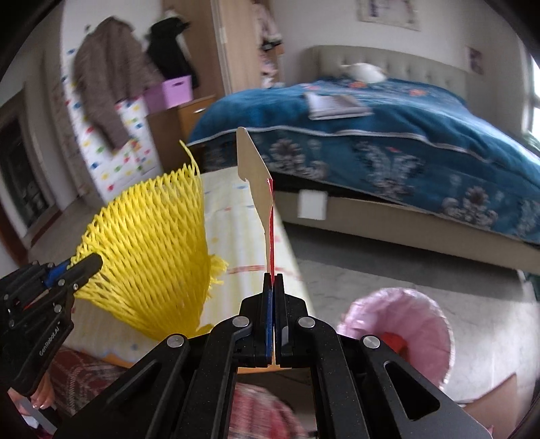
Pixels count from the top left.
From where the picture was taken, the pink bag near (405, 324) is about 37.6 cm away.
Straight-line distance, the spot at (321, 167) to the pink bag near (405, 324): 46.3 cm.
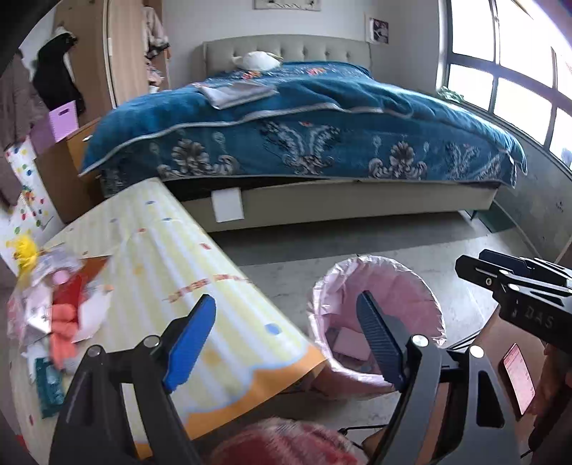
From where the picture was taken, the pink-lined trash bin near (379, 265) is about 42.3 cm away.
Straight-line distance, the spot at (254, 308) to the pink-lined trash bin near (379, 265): 30.9 cm.
